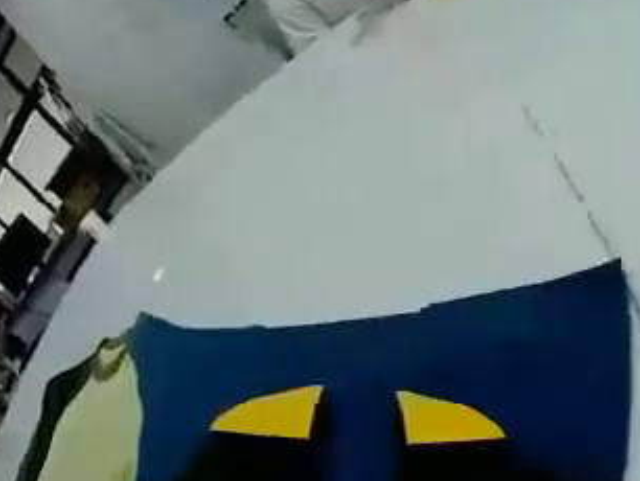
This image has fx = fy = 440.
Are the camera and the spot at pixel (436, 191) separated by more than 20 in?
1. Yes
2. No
2. No
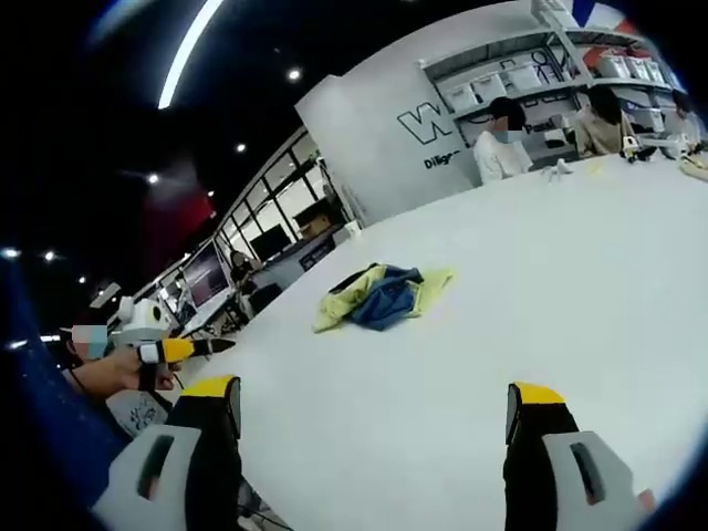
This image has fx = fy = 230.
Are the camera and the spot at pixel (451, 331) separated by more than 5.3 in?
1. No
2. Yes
2. Yes
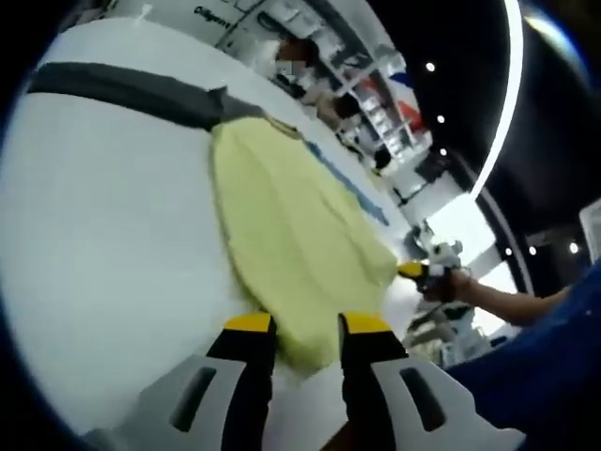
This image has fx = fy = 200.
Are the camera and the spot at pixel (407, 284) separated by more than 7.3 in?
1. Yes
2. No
1. Yes
